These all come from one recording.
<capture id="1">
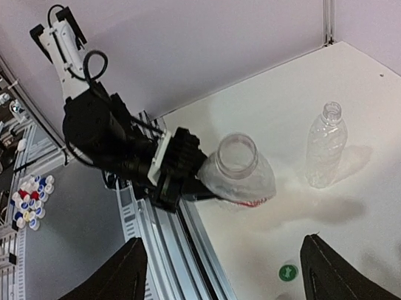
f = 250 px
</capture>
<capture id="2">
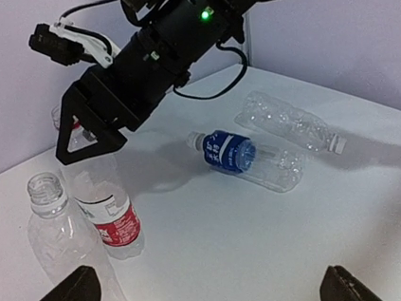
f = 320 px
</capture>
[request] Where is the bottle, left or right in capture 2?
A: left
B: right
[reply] A
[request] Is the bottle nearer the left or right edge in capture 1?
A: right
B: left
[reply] A
